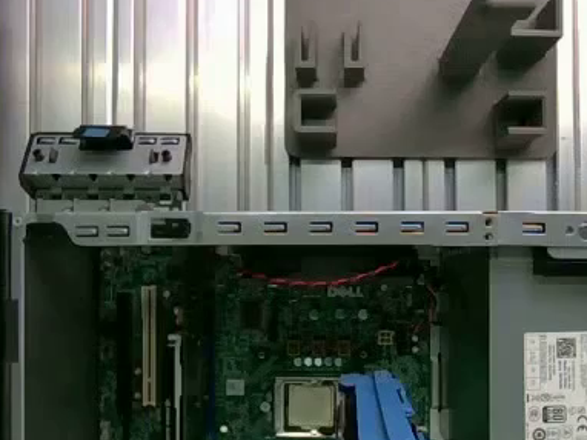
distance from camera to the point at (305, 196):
18.5 in
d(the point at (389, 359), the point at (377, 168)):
5.8 in
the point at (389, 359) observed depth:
17.8 in
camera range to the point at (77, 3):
19.4 in
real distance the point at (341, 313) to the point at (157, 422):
6.3 in
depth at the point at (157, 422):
17.9 in
